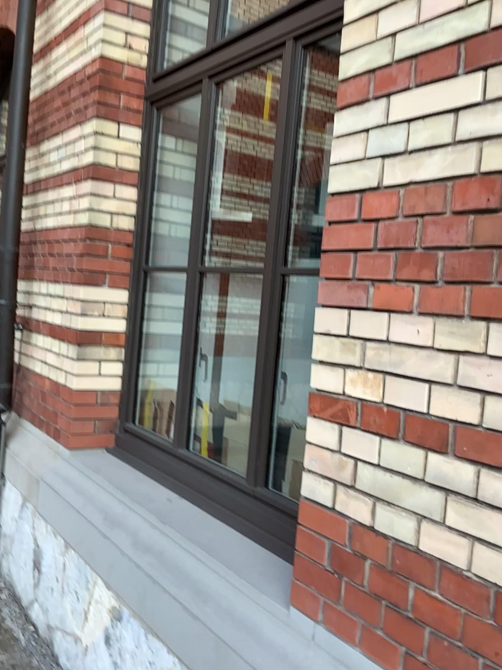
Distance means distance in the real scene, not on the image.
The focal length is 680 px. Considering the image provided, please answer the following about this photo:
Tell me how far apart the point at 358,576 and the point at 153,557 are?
0.90 metres

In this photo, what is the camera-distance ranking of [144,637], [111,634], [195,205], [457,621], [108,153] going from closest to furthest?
[457,621]
[144,637]
[111,634]
[195,205]
[108,153]

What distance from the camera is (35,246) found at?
11.7ft

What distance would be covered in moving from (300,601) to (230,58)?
6.30ft

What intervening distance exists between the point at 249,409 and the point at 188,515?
0.44 meters

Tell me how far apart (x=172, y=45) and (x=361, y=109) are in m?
2.01

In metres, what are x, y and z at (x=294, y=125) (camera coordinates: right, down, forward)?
(0.15, -0.71, 2.28)

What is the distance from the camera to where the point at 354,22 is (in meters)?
1.67

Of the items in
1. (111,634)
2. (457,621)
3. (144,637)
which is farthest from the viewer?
(111,634)

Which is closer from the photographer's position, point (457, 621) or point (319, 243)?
point (457, 621)

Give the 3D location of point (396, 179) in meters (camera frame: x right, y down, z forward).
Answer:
(0.33, -0.35, 1.53)

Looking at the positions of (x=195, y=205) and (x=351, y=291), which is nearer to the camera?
(x=351, y=291)

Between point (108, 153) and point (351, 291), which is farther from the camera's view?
point (108, 153)

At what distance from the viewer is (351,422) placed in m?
1.62

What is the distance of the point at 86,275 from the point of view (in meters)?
3.25

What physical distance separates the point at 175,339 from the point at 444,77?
82.2 inches

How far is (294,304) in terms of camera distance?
2.29 metres

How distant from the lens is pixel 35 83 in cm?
362

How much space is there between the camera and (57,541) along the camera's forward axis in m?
3.03

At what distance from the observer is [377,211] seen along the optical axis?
1.57 metres

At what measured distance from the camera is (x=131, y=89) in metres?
3.21

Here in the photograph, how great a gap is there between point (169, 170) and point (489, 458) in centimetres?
239

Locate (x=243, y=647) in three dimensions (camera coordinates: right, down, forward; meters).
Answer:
(-0.02, 0.82, 1.81)
